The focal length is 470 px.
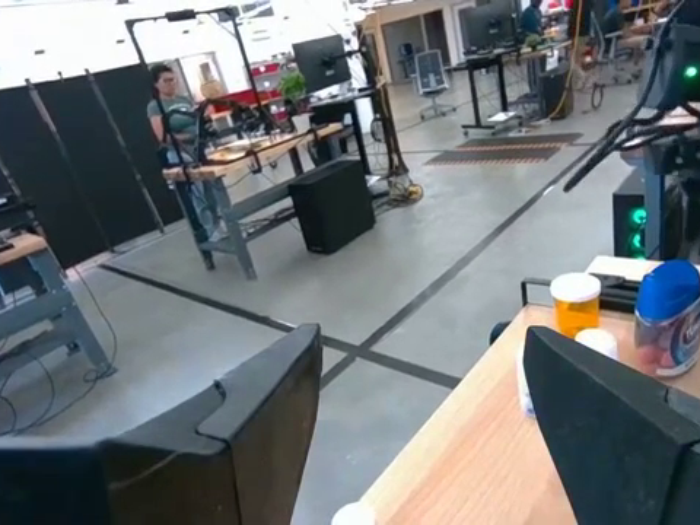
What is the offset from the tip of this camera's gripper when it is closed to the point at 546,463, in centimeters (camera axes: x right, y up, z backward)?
(13.0, -13.2, -23.6)

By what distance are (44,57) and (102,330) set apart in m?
2.655

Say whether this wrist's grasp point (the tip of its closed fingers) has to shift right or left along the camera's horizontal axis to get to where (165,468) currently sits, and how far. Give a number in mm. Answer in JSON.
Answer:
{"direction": "left", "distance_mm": 36}

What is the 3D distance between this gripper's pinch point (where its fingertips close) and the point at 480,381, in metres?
0.370

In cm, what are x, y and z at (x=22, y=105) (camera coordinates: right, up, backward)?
(-276.1, 132.8, -422.5)

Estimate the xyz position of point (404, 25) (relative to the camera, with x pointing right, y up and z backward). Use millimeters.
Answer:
(673, 2872, -5688)

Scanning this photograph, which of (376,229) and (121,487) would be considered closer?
(121,487)

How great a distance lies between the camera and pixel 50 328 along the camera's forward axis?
114.62 inches

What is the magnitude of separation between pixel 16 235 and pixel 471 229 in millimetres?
2742

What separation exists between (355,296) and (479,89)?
422.6 centimetres

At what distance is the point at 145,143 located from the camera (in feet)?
16.228

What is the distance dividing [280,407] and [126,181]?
5.338 meters

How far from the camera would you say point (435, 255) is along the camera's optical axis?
3.222 metres

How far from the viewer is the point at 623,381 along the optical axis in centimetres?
7.4

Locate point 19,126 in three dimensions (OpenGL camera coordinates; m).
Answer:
(-2.780, 1.152, -4.217)

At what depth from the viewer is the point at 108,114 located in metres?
4.689

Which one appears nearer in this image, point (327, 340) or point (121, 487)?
point (121, 487)

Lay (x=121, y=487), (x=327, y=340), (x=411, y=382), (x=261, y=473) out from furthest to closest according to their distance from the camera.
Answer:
(x=327, y=340)
(x=411, y=382)
(x=261, y=473)
(x=121, y=487)

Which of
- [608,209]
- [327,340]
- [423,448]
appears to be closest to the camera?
[423,448]

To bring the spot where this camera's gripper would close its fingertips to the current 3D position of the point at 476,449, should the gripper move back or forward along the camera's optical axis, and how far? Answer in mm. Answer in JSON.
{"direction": "forward", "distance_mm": 266}

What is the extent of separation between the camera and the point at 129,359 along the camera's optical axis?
2.910m

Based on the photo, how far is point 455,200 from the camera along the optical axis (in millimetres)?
4099

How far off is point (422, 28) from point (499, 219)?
130.62 inches

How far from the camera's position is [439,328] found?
2.394m

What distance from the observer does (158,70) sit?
12.114 ft

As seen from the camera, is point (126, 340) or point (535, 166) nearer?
point (126, 340)
